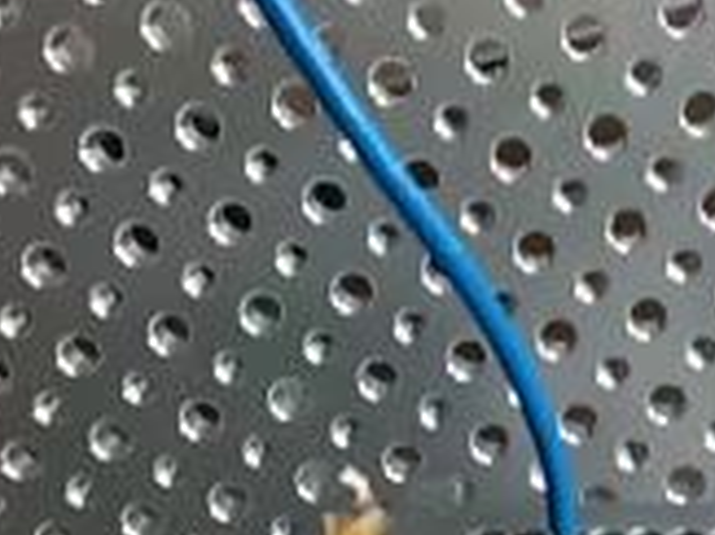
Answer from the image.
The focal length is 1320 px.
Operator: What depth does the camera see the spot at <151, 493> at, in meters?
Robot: 0.303 m
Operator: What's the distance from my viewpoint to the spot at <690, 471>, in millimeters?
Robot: 289 mm
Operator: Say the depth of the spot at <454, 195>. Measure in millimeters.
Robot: 277 mm
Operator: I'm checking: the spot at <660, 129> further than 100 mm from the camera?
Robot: Yes
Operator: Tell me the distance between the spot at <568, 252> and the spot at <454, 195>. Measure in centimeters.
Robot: 2.7 cm
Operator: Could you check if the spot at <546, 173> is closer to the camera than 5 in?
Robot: No
